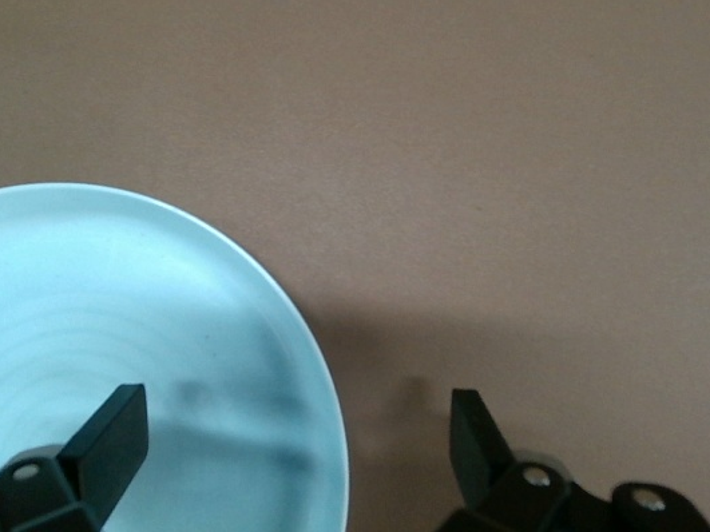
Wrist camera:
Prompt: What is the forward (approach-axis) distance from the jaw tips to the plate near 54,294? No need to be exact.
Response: ~2 centimetres

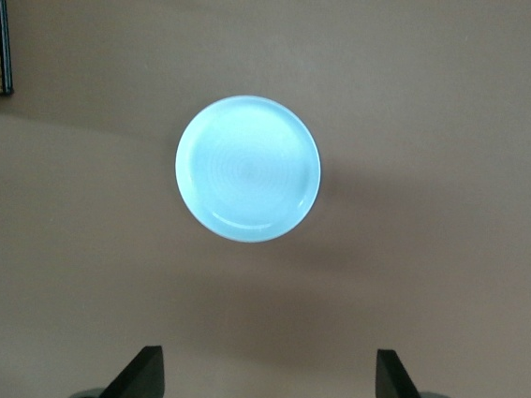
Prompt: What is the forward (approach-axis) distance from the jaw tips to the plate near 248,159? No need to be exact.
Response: ~33 centimetres

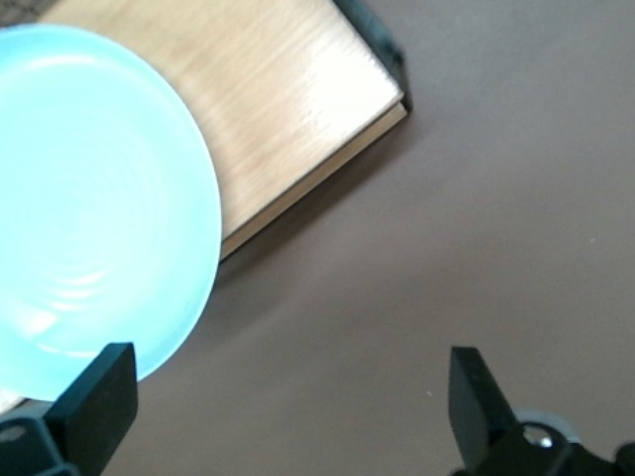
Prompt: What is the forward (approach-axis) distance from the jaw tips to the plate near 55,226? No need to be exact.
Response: ~12 centimetres

